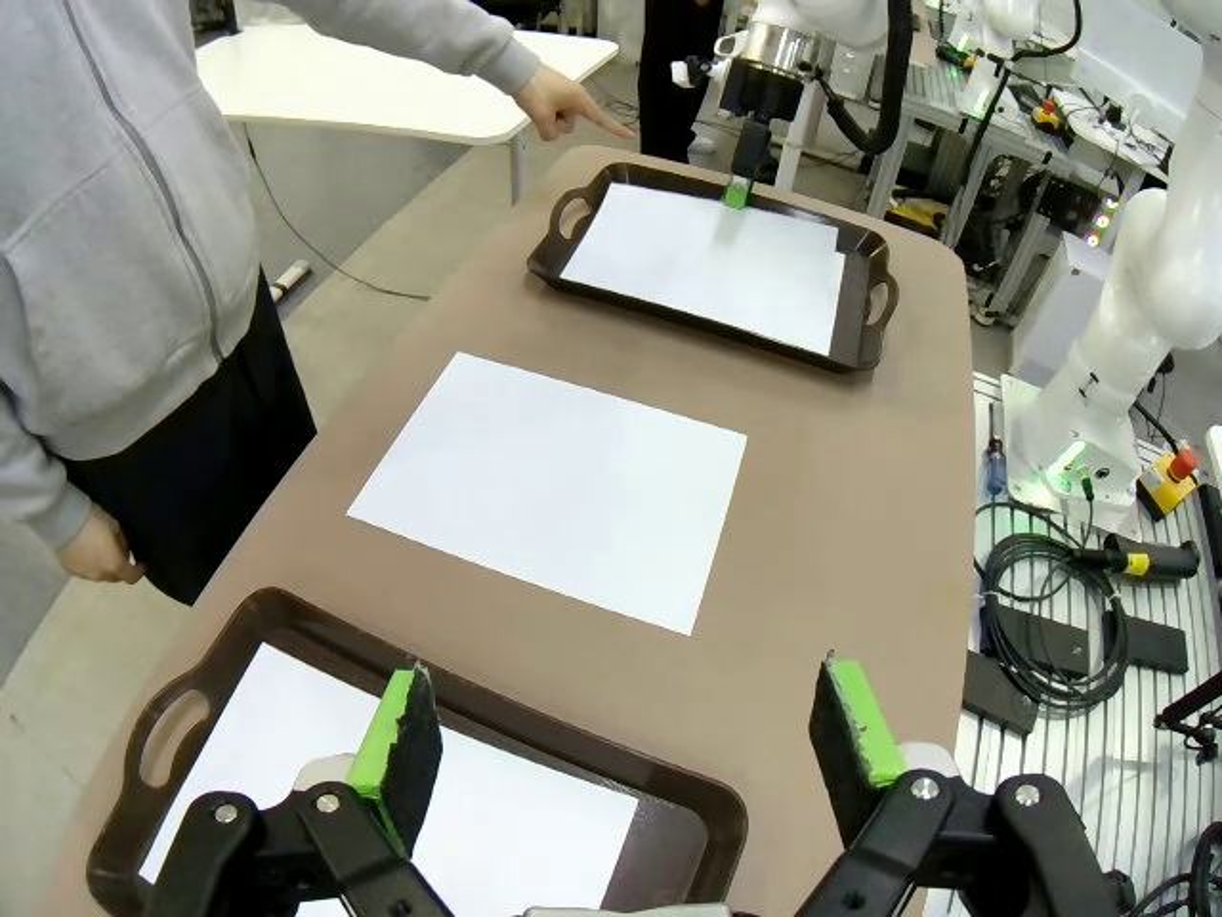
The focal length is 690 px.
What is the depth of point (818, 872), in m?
0.398
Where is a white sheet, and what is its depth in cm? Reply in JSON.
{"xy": [520, 835], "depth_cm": 40.1}
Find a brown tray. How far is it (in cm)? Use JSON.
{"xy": [680, 851], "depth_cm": 40.2}
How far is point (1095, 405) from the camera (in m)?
0.701
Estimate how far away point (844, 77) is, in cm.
335.6
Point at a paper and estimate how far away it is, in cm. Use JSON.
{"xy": [579, 491], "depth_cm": 57.7}
